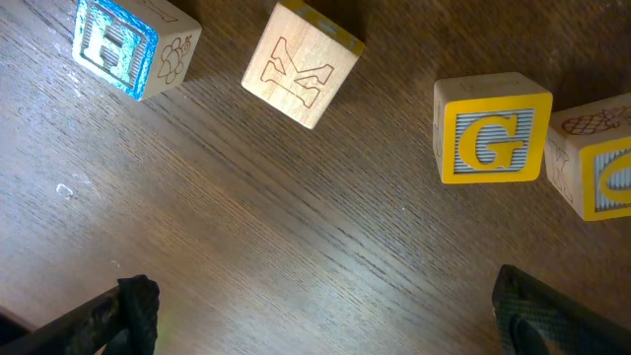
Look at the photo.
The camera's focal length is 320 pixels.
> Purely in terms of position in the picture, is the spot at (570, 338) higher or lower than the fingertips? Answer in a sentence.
In the picture, the spot at (570, 338) appears lower than the fingertips.
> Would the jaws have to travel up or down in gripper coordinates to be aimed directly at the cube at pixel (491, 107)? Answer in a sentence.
To aim directly at the cube at pixel (491, 107), the end effector must shift, in its own frame, up.
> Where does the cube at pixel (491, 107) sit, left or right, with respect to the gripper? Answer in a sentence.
Horizontally, the cube at pixel (491, 107) is offset from the gripper to the right.
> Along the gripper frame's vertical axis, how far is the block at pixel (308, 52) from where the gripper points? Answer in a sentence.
In gripper coordinates, the vertical correction needed to align with the block at pixel (308, 52) is 2.5 in up.
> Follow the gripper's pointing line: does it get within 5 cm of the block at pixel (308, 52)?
No
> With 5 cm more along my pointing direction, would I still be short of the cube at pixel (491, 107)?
No
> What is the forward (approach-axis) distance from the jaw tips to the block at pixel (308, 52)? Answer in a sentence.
In the pointing direction, the distance still to close between the jaws and the block at pixel (308, 52) is 1.6 in.
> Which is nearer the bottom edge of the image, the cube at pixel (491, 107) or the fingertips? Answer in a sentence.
The fingertips are nearer the bottom of the image than the cube at pixel (491, 107).
